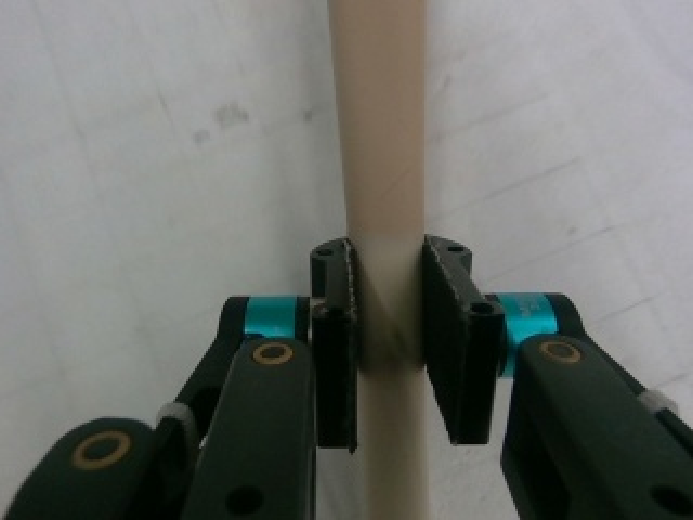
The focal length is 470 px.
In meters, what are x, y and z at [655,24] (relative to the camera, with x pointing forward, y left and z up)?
(0.134, -0.087, 0.067)

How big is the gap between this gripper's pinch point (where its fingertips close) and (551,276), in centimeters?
4.8

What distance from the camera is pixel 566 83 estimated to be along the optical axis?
0.131 meters

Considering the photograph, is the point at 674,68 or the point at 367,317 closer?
the point at 367,317

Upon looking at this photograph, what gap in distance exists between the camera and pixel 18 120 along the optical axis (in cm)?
13.1

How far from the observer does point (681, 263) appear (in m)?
0.123

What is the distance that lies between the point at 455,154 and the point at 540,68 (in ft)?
0.116

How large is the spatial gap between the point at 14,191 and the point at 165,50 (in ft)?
0.190

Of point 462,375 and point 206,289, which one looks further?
point 206,289

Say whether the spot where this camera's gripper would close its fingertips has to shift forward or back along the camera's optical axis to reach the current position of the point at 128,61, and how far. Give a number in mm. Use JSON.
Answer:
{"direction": "forward", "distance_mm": 21}

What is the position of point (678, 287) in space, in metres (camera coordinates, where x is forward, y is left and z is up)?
(0.122, -0.086, -0.007)

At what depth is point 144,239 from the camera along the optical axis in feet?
0.411

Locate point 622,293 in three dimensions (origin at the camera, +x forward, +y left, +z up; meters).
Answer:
(0.122, -0.071, -0.009)

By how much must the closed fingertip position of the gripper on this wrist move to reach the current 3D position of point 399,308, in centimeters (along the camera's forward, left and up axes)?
(-2.4, -0.3, -0.3)

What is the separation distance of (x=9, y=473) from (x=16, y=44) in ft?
0.392

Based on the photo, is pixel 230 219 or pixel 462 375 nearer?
pixel 462 375

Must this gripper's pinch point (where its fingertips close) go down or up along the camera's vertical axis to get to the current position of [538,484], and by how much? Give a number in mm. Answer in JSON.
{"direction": "down", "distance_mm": 24}

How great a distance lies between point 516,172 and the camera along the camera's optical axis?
12.7 centimetres

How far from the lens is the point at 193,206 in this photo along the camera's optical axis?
0.127 m

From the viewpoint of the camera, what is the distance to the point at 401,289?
0.087 m

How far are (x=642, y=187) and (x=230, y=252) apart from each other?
0.111 m

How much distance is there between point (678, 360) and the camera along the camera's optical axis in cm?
12.0

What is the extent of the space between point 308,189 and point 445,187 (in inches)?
1.44

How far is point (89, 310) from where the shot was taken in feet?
0.402
